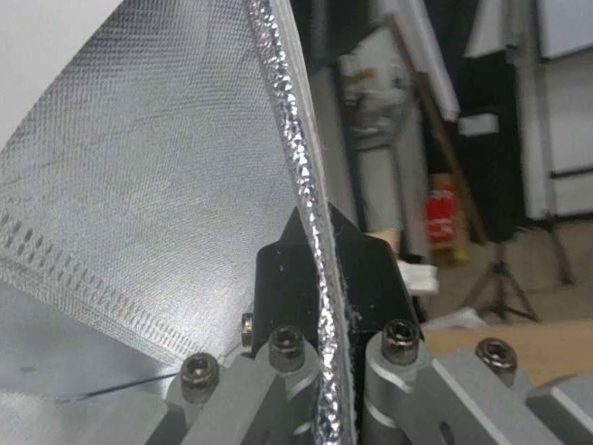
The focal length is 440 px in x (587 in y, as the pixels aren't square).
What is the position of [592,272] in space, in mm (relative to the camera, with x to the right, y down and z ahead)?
(1481, 188, 2263)

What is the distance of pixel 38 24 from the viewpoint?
2.728 ft

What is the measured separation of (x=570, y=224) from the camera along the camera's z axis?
105.39 inches

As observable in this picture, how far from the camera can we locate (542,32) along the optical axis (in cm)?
228.7

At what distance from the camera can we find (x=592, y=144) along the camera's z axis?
267.6 cm

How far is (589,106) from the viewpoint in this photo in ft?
8.542

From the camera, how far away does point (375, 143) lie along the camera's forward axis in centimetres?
185.0

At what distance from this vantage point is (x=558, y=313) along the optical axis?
2.059 meters

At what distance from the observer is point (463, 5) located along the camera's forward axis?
49.88 inches

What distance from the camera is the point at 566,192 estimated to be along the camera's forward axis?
2.763 metres
